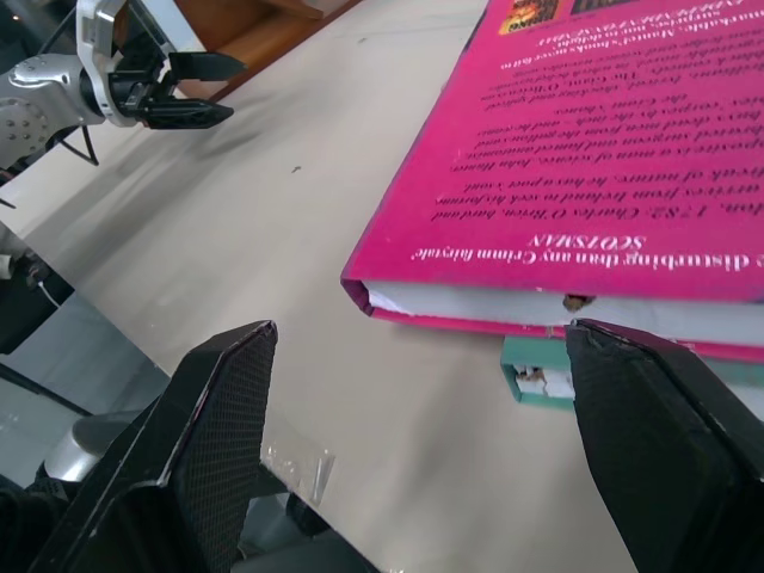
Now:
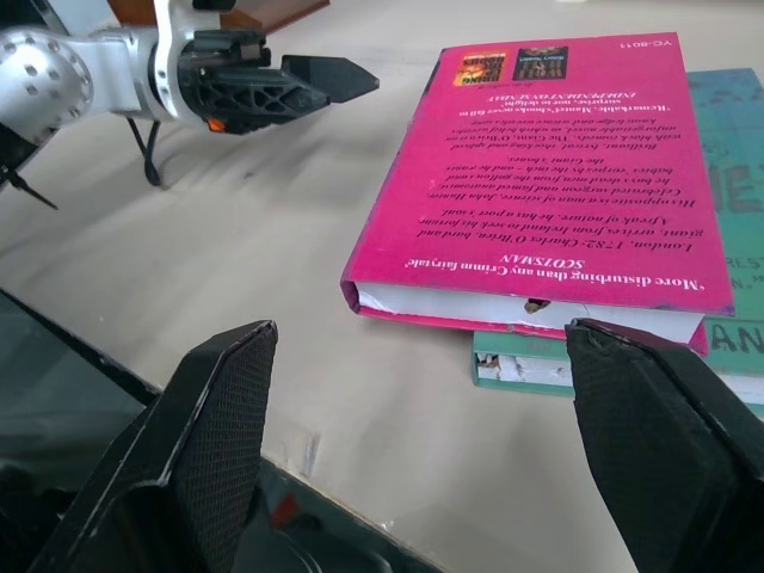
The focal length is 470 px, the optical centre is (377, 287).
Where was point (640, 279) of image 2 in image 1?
[731, 260]
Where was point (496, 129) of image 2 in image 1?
[542, 78]
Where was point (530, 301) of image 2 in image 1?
[570, 296]
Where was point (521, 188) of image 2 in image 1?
[566, 147]
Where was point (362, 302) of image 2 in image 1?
[373, 303]
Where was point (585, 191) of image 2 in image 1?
[656, 141]
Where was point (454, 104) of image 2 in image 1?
[496, 57]
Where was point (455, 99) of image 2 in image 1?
[498, 51]
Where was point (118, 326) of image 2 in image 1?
[165, 333]
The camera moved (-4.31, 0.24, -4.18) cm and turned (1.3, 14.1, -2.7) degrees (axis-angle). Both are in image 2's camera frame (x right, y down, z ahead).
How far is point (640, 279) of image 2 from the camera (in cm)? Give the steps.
Match in image 1: (731, 260)
Lens distortion: small
Corrected for the turn = (731, 260) rotated by (-1.3, -14.1, 2.7) degrees = (576, 286)
Disparity in x = 576 - 640 = -64 px
Pixels from centre = 576 - 377 = 199 px
Depth = (focal length * move right - pixels from centre * move ahead) / disparity = (470 * (-4.31) - 199 * (-4.18)) / (-64) = (-2025.7 - (-831.82)) / (-64) = -1193.88 / (-64) = 18.7 cm
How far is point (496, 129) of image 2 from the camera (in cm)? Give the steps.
Match in image 1: (542, 78)
Lens distortion: small
Corrected for the turn = (542, 78) rotated by (-1.3, -14.1, 2.7) degrees = (428, 106)
Disparity in x = 428 - 496 = -68 px
Pixels from centre = 428 - 377 = 51 px
Depth = (focal length * move right - pixels from centre * move ahead) / disparity = (470 * (-4.31) - 51 * (-4.18)) / (-68) = (-2025.7 - (-213.18)) / (-68) = -1812.52 / (-68) = 26.7 cm
